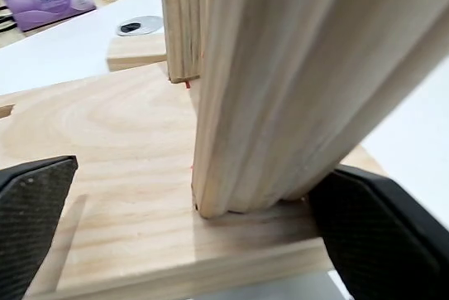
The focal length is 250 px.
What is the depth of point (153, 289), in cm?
8.9
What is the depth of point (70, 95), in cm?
14.6
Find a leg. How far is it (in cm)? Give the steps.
Position in the image: (281, 75)
Opposite edges: (200, 84), (418, 84)
Span in the image = 418 - 200 = 218 px
True span ≈ 4.6 cm
Depth = focal length × true span / span in the image = 250 × 4.6 / 218 = 5.3 cm
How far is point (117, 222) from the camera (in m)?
0.089
